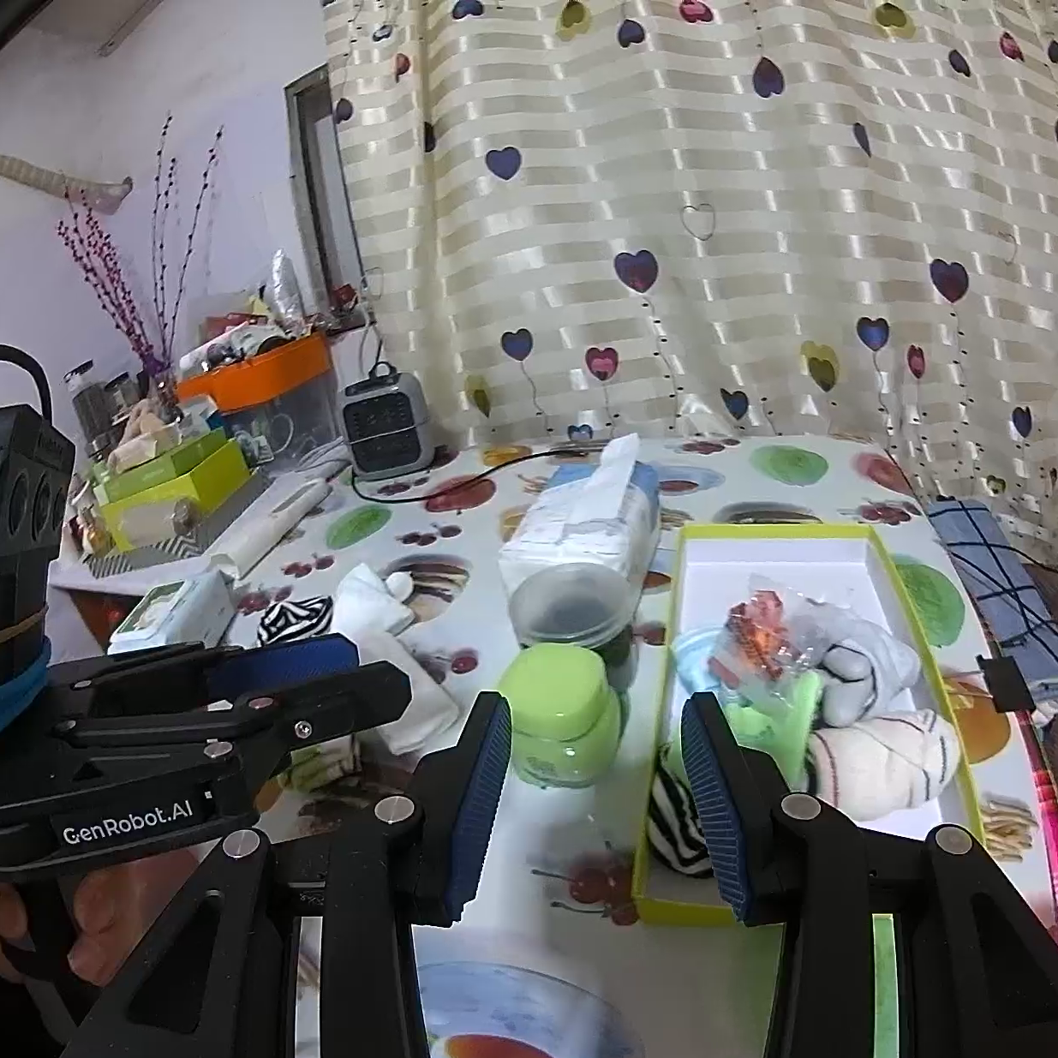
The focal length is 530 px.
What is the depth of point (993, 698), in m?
0.250
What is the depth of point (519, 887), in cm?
21.5
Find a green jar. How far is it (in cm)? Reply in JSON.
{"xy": [563, 705], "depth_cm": 23.1}
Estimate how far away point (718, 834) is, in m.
0.083
